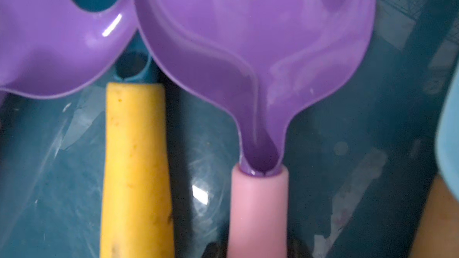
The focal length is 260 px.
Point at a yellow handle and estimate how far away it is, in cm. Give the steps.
Position in the image: (138, 256)
Opposite edges: (102, 214), (171, 212)
Size in the image = √((171 - 102)² + (214 - 212)²) = 69 px
Real size ≈ 2.1 cm
Depth = focal length · real size / size in the image = 260 · 2.1 / 69 = 7.9 cm
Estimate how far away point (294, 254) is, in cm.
8.4
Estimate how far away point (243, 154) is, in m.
0.08
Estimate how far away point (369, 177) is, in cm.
9.3
